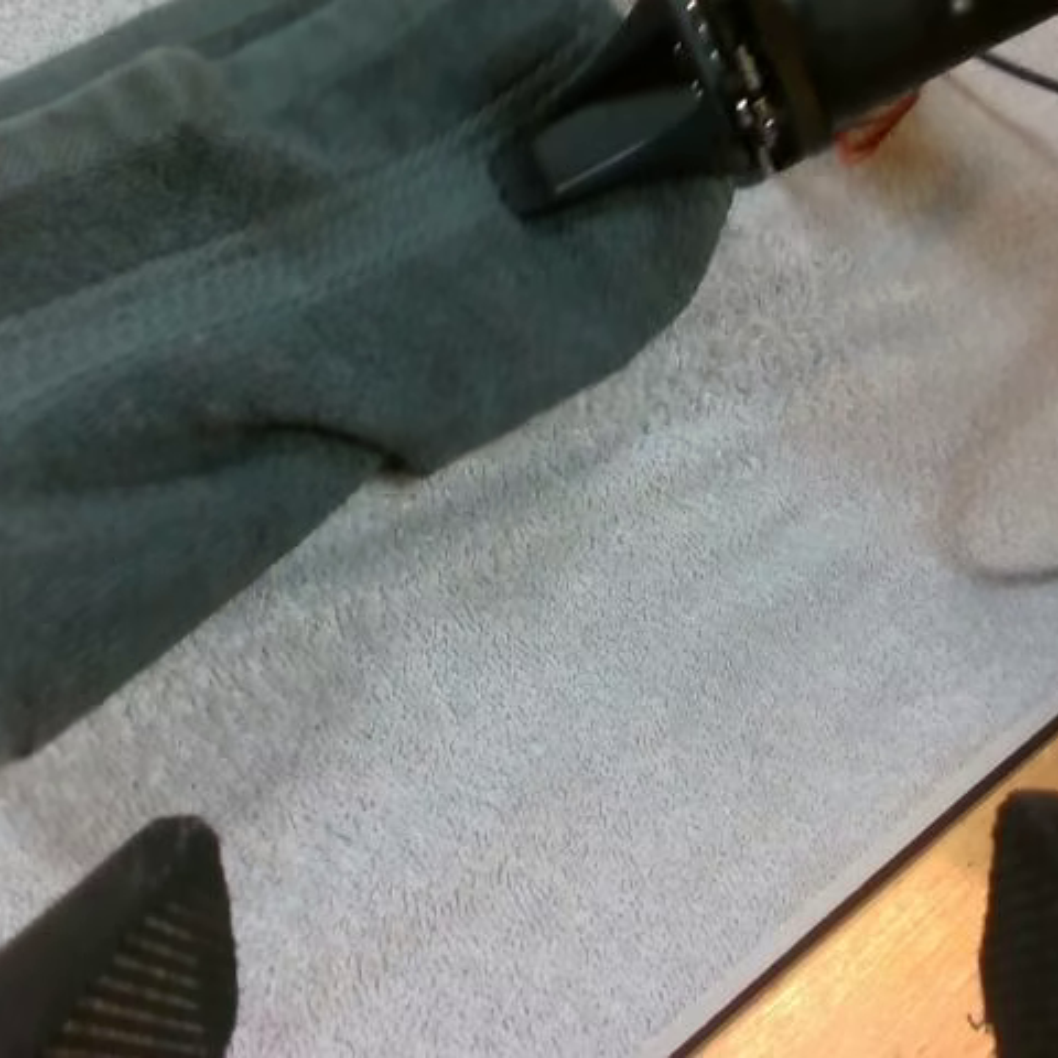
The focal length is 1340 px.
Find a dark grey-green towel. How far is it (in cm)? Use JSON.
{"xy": [206, 274], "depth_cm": 33.6}
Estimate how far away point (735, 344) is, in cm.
42.7
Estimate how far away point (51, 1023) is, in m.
0.07
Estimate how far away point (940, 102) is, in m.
0.52
